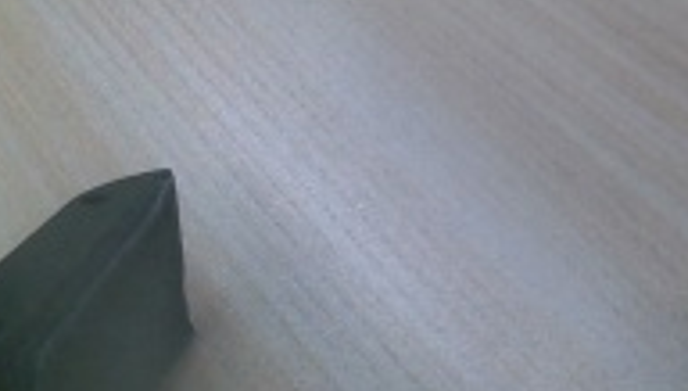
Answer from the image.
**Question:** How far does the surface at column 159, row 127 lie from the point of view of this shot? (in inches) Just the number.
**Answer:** 4.8

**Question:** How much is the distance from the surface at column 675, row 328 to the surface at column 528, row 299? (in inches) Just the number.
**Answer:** 0.8

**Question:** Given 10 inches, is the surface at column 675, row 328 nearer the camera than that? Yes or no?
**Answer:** yes

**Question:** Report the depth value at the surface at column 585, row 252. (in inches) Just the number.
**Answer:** 4.2

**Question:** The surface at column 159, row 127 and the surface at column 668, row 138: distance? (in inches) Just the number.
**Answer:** 3.0

